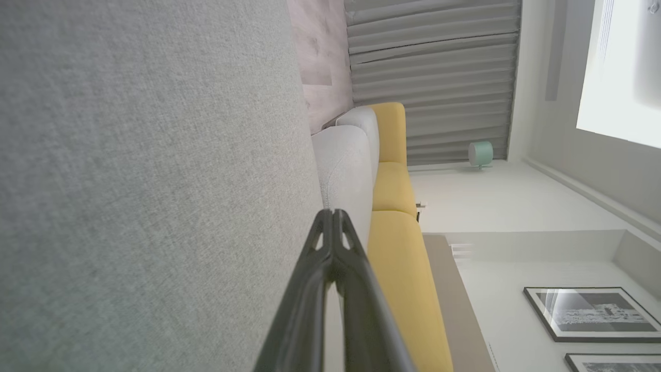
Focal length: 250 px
Point (236, 73) lies at roughly twenty centimetres from the camera.
The straight-line distance between point (412, 19) and point (396, 110) is one hundred thirty-one centimetres.
The camera depth at point (377, 231) is one hundred fifty centimetres.
From the viewpoint of this photo, point (477, 102) is three hundred twenty-two centimetres away.
From the viewpoint of this photo, point (396, 110) is two hundred seventy-one centimetres away.
The distance from the camera to point (412, 19) is three hundred two centimetres.
